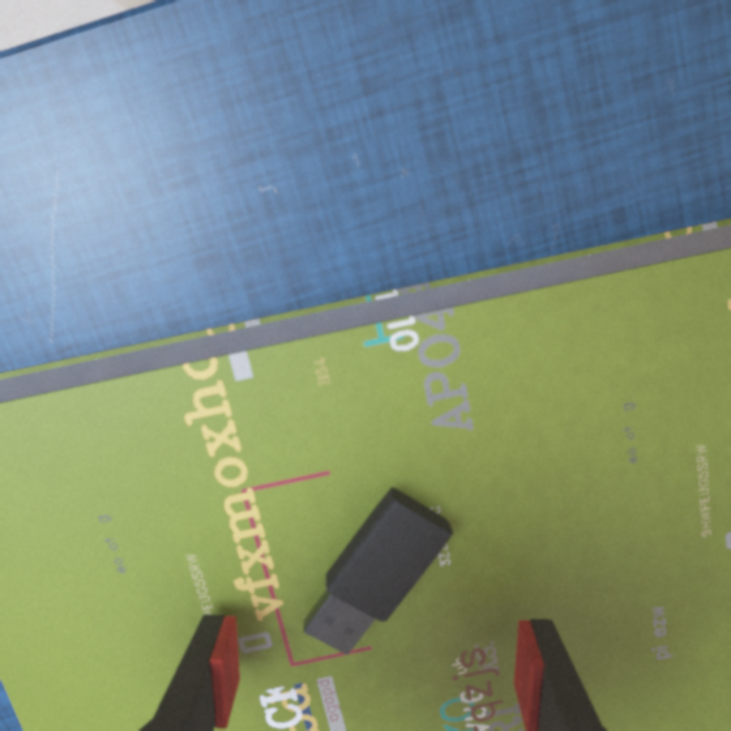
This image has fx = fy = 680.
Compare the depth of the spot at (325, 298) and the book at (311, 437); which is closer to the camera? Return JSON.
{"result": "book at (311, 437)"}
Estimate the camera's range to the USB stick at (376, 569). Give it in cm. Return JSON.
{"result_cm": 14.5}
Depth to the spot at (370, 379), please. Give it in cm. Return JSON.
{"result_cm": 14.1}
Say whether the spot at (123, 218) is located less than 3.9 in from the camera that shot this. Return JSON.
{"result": false}
